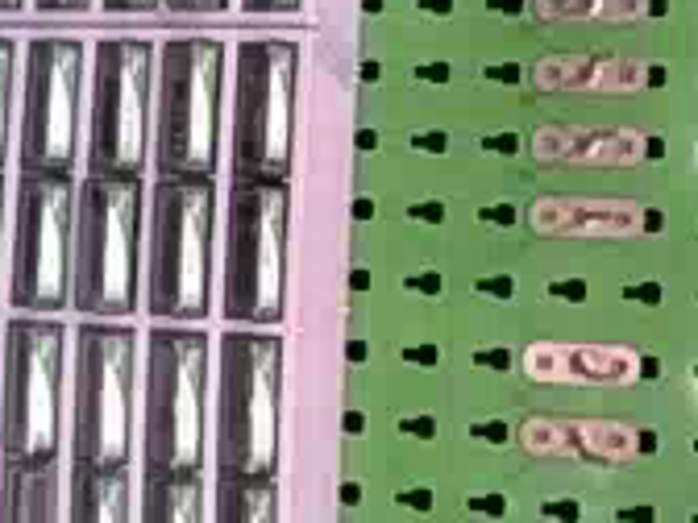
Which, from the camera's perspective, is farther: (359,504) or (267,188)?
(359,504)

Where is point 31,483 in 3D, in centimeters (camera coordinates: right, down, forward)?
(-17.4, 12.1, 51.4)

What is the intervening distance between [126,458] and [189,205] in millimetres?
143

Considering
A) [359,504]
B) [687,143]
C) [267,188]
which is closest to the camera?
[267,188]

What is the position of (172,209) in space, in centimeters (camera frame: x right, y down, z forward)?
(-9.7, -2.9, 50.0)

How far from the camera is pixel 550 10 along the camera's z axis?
0.61 m

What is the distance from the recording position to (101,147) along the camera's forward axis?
1.674ft

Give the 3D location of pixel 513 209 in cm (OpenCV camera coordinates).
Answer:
(11.5, -3.7, 62.3)

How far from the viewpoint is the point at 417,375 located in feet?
2.07

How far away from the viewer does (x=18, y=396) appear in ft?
1.70

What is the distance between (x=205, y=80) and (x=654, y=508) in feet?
1.33

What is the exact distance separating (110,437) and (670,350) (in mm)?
361

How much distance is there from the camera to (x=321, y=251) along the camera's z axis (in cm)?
55.3

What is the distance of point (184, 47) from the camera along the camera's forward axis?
50.0 centimetres

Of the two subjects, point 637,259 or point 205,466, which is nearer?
point 205,466

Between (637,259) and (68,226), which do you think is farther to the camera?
(637,259)

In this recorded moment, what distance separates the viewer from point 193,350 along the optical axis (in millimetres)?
498

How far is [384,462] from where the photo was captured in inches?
25.07

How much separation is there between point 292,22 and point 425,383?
0.27 meters

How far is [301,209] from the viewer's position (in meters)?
0.50

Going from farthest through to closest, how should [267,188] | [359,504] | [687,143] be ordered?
[359,504] > [687,143] > [267,188]

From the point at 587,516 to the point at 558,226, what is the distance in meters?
0.20

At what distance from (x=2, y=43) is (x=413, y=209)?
290 mm
